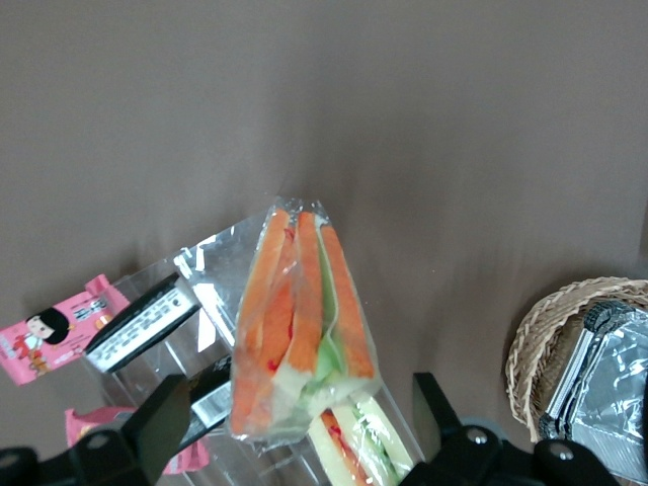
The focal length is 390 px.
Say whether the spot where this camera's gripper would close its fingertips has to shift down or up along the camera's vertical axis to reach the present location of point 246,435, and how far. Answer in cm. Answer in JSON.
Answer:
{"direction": "down", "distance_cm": 5.3}

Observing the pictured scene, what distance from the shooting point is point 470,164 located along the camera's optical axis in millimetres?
400

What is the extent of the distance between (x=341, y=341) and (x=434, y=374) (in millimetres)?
320

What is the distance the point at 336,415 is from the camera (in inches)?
10.01

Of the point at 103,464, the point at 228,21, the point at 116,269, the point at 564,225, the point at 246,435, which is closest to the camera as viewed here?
the point at 103,464

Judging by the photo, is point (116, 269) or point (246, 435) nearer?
point (246, 435)

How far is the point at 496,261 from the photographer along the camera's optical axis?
420 mm

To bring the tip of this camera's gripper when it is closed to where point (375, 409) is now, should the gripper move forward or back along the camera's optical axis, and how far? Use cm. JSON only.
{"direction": "forward", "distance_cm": 9.9}

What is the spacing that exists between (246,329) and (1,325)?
0.36 metres

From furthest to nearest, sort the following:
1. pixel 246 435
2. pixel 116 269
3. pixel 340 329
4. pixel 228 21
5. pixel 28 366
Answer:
1. pixel 116 269
2. pixel 228 21
3. pixel 28 366
4. pixel 246 435
5. pixel 340 329

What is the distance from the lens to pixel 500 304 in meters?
0.43

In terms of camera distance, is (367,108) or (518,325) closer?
(367,108)

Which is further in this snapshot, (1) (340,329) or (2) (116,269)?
(2) (116,269)

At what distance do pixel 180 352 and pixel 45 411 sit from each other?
0.493ft

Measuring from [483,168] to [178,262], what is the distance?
0.31 meters

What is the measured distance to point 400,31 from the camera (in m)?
0.37

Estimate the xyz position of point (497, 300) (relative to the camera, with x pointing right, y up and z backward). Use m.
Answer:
(0.186, -0.062, -0.427)

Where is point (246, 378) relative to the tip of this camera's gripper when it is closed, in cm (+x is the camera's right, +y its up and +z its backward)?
(-2.6, -0.6, -1.7)

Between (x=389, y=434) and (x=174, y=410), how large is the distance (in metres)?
0.16

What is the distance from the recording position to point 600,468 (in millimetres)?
84

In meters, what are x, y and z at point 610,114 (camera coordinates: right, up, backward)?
(0.297, 0.136, -0.407)

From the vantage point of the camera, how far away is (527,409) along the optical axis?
1.232 ft

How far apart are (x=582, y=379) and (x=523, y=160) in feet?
0.72

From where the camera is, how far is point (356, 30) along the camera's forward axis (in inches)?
14.48

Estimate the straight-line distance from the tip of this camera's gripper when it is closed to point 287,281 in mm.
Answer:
42

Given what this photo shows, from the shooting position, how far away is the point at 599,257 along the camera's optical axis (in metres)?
0.43

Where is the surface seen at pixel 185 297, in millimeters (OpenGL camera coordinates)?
(-92, -35, -251)
